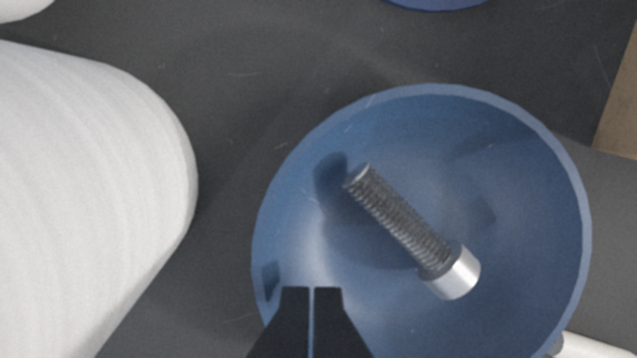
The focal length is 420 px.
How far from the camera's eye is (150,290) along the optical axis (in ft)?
0.50

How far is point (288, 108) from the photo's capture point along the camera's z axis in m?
0.14

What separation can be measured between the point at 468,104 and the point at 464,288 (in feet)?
0.19

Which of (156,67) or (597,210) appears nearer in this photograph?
(156,67)

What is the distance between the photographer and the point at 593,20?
0.486ft

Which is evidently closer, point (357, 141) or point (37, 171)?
point (37, 171)

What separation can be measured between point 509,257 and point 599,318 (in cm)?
5.6

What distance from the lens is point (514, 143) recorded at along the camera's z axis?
5.30 inches

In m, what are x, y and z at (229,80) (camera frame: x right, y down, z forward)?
(-0.030, -0.034, 0.142)

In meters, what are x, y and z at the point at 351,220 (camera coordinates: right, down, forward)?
(0.012, 0.015, 0.150)

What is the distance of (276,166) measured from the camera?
5.86 inches

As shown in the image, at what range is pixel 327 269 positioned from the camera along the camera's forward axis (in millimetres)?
152

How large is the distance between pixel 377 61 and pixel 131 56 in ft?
0.27

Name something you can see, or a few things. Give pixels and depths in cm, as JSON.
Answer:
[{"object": "bolt", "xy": [414, 235], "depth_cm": 13.5}, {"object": "bowl", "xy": [460, 191], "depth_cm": 15.1}, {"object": "plug", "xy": [584, 348], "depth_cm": 16.0}]

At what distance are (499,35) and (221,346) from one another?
0.501 feet

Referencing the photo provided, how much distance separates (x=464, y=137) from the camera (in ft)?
0.46

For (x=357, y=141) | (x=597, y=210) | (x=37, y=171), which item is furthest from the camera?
(x=597, y=210)

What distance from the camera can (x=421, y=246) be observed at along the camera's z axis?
135 millimetres
